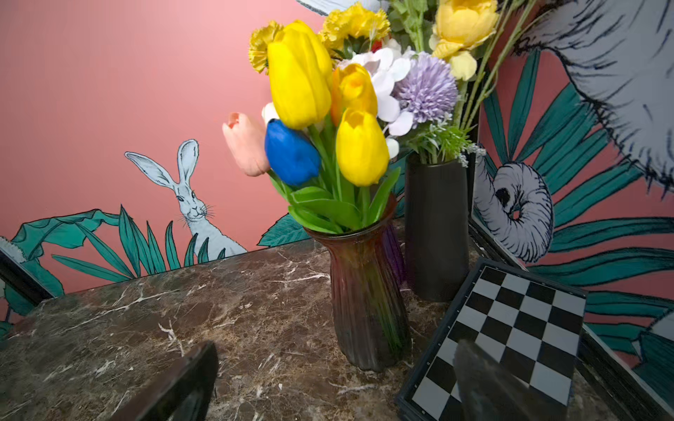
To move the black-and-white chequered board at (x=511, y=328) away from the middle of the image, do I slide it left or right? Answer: right
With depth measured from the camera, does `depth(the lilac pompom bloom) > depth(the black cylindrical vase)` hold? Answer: no
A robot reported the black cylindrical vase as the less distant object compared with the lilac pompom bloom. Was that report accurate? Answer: no
